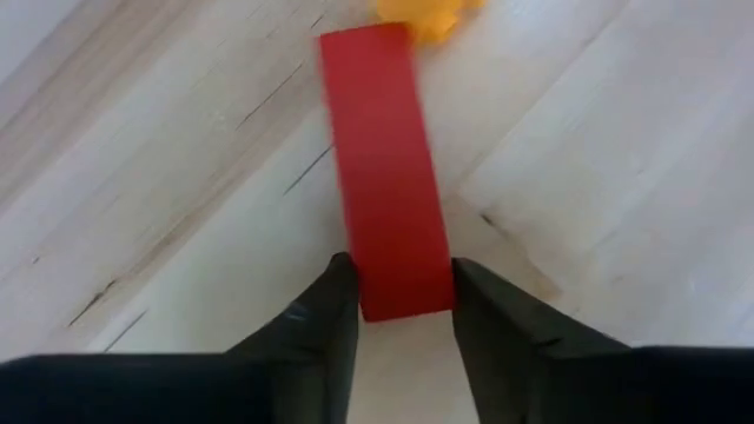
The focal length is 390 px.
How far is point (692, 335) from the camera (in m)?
0.10
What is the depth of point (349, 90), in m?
0.10
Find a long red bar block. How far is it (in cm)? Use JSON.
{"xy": [389, 186], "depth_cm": 9.5}
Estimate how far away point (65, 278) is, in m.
0.10
